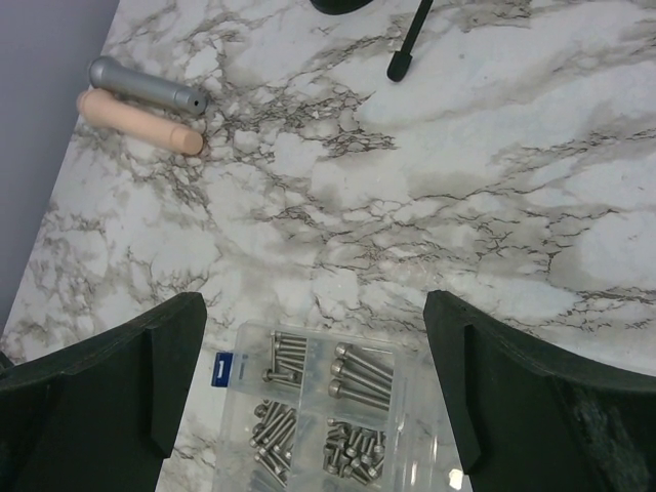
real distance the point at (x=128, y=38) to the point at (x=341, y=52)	40 cm
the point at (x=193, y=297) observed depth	14 cm
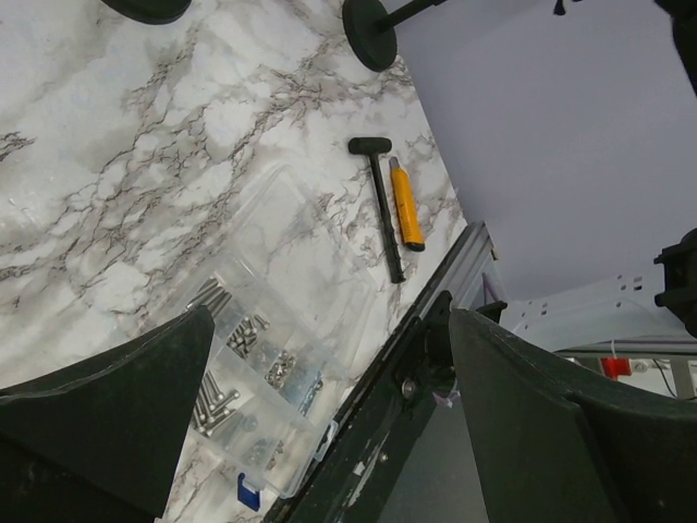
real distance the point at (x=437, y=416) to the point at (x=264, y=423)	33 cm
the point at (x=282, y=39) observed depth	49 cm
